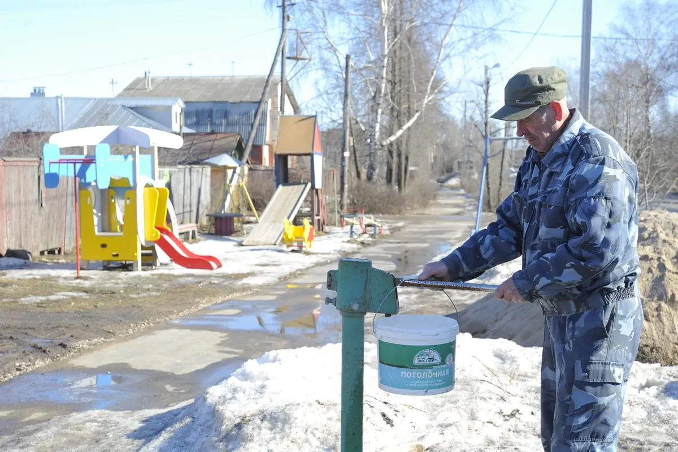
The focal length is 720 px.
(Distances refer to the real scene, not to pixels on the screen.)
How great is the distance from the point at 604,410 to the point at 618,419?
8 centimetres

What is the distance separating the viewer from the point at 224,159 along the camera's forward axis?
2538cm

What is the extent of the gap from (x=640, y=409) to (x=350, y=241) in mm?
14229

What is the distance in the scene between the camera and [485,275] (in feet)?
38.3

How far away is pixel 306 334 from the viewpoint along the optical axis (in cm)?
807

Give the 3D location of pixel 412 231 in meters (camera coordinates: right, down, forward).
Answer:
(2.29, 0.18, 22.61)

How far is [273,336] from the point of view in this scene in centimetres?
799

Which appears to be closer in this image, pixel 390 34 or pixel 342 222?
pixel 342 222

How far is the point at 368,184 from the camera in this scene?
30156mm

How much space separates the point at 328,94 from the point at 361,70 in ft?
5.77

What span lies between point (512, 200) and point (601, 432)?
3.36 feet

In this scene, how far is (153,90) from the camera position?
51594 millimetres

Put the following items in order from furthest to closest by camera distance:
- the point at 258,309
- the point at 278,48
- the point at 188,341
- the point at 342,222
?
the point at 278,48
the point at 342,222
the point at 258,309
the point at 188,341

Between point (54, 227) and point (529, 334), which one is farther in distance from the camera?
point (54, 227)

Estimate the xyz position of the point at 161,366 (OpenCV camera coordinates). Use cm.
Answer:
(-163, 129, 664)

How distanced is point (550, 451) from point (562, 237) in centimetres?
90

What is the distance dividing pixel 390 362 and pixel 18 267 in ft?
37.7

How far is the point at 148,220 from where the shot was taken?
13023 millimetres

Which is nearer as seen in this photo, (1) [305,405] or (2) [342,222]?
(1) [305,405]

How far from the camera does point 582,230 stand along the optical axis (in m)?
2.52

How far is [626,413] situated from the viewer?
4.49 meters

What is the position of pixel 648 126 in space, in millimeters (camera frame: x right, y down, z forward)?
(6589, -2118, 15367)

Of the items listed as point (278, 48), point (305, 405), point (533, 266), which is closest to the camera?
point (533, 266)
